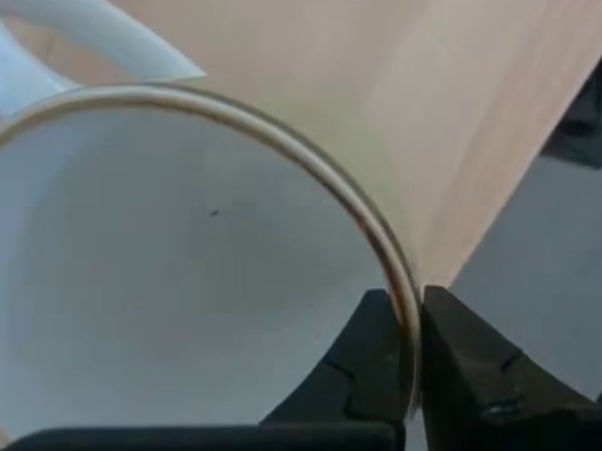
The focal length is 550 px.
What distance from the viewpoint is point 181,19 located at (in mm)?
350

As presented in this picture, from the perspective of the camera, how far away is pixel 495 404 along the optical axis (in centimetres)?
6.1

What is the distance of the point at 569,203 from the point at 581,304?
0.340 m

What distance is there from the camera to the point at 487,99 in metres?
0.332

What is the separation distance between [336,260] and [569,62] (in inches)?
11.53

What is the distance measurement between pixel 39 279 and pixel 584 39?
1.115 feet

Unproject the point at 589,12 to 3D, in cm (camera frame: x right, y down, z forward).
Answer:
(18.3, -13.5, 32.8)

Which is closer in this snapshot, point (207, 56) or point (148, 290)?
point (148, 290)

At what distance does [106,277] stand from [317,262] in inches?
2.11

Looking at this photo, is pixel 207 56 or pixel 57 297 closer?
pixel 57 297

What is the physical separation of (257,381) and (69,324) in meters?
0.048

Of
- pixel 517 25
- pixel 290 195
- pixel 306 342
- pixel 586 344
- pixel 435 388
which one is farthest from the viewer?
pixel 586 344

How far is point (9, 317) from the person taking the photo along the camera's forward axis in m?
0.133

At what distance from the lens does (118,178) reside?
4.76 inches

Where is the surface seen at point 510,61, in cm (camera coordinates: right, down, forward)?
(13.1, -10.2, 32.7)

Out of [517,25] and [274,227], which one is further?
[517,25]

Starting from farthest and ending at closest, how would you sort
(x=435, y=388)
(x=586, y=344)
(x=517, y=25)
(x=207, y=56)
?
(x=586, y=344), (x=207, y=56), (x=517, y=25), (x=435, y=388)

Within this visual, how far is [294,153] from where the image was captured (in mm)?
96

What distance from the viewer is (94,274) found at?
0.443 ft

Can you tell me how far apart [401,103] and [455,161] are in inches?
1.99

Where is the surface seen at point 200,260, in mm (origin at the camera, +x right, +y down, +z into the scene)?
(-24, 8, 133)

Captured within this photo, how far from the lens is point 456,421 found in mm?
72

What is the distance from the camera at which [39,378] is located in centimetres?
13.7
